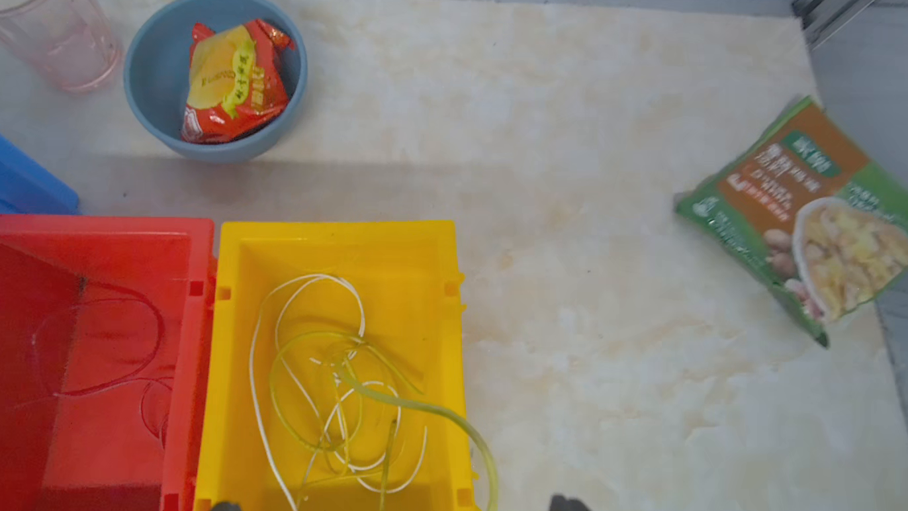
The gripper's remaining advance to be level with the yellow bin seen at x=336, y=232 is 14.4 centimeters.
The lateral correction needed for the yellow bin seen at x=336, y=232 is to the left.
